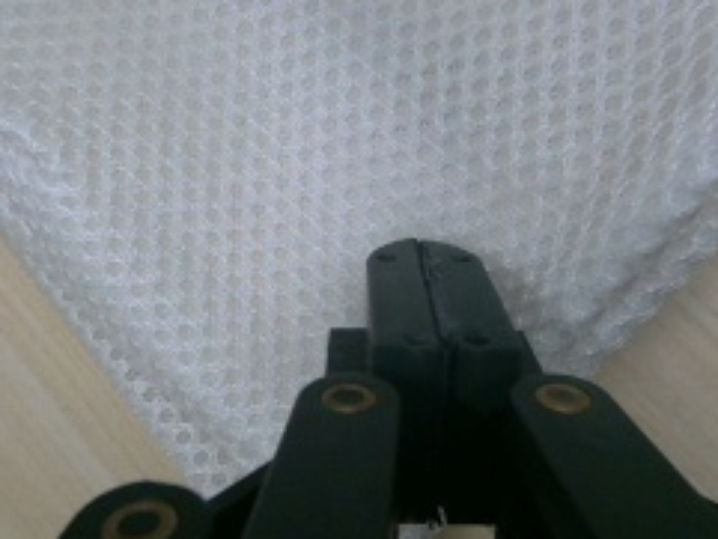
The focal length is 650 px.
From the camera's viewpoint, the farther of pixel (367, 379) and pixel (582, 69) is pixel (582, 69).
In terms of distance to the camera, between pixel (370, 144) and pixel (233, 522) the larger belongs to pixel (370, 144).
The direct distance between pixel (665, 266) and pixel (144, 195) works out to 93 millimetres.
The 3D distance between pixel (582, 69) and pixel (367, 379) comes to 70 millimetres.
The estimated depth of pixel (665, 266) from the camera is 107 millimetres.
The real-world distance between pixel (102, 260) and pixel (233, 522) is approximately 71 millimetres.
